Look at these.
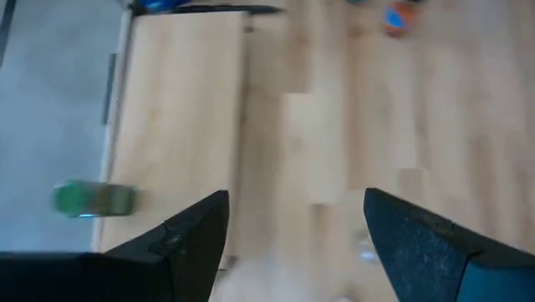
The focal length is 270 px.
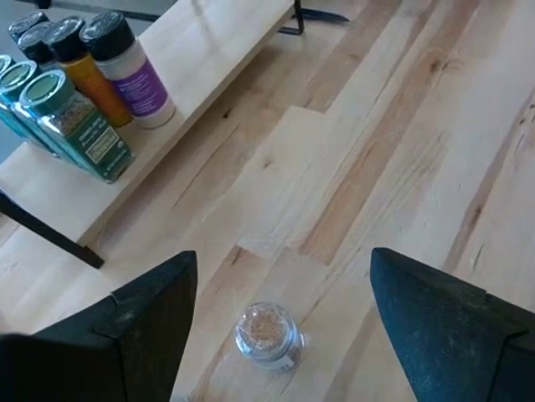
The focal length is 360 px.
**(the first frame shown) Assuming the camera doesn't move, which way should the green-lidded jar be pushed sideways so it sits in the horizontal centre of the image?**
Right

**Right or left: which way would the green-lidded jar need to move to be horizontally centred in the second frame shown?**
Right

